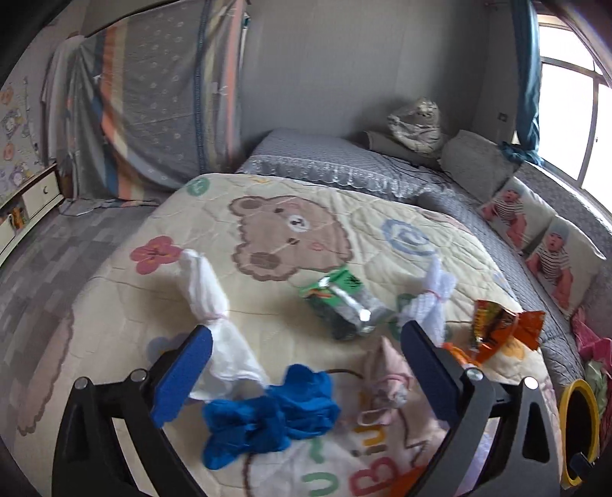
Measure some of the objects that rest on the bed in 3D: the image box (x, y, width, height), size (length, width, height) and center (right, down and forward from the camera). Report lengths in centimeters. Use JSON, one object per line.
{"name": "blue cloth", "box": [203, 365, 137, 104], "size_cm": [12.0, 5.6, 4.0], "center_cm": [-2.9, 12.6, 14.0]}
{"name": "green snack bag", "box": [300, 266, 89, 74], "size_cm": [8.0, 6.1, 2.6], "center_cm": [4.2, 6.3, 24.8]}

